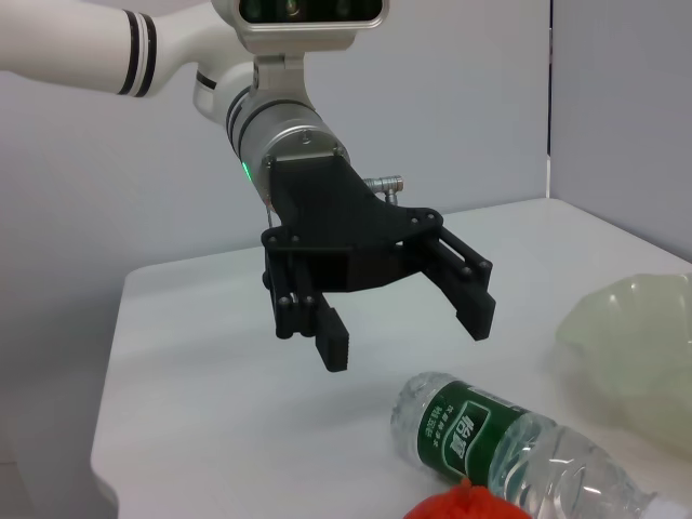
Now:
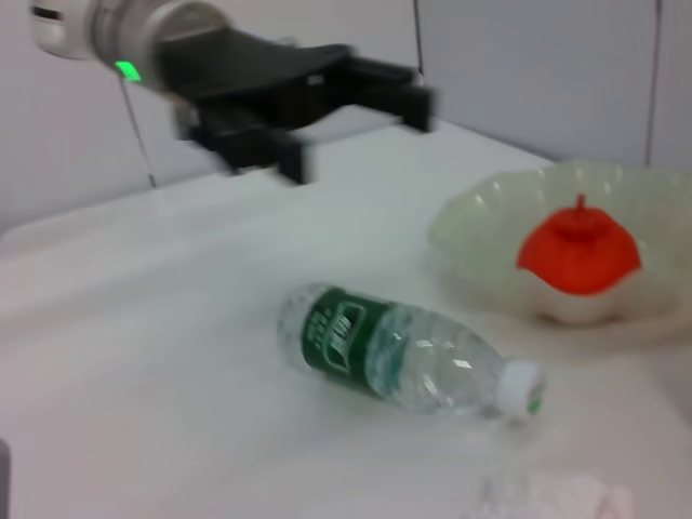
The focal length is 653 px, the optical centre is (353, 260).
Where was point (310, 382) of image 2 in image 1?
[421, 478]
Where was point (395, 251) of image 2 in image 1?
[515, 342]
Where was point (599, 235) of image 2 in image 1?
out of view
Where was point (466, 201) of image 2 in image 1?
[600, 300]
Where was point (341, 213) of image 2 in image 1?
hidden
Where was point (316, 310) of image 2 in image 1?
[437, 405]
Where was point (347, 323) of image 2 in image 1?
[470, 425]
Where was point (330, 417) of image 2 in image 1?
out of view
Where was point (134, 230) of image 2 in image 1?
[254, 289]
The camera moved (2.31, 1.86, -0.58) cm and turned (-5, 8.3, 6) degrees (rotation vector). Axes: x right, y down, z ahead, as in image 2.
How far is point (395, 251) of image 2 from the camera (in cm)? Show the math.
Same point in image 1: (515, 342)
Lens distortion: small
With the camera's turn undone = (515, 342) rotated by (5, -8.3, -6) degrees = (421, 271)
Shift in x = 421 - 395 = 26 px
Pixels from centre = 421 - 353 = 68 px
Depth = (focal length * move right - pixels from centre * move ahead) / shift = (653 * 2.31 - 68 * (-0.58)) / 26 = (1508.43 - (-39.44)) / 26 = 1547.87 / 26 = 59.5 cm
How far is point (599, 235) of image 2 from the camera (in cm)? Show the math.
Same point in image 1: out of view, so can't triangulate
Estimated depth ~ 45.5 cm
